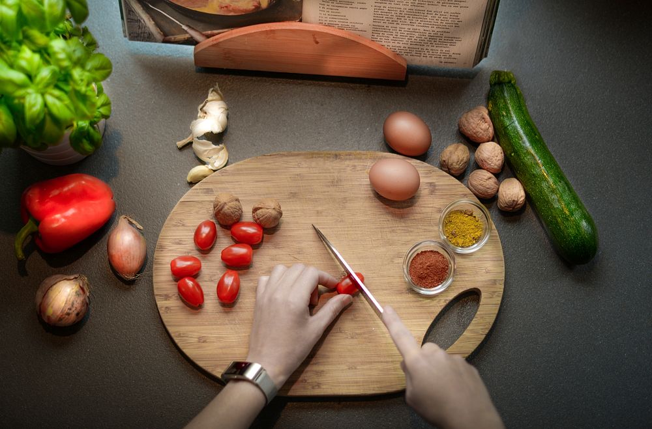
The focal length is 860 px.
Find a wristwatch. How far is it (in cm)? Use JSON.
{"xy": [251, 376], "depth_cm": 85.9}
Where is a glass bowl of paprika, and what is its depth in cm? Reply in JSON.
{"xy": [429, 267], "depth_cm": 92.3}
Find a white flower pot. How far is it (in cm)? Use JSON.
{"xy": [61, 150], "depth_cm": 93.5}
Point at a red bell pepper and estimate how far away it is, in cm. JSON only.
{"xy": [63, 211], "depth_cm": 92.2}
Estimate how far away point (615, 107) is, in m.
1.027
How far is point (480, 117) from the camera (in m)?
0.988
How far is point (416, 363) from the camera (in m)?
0.806
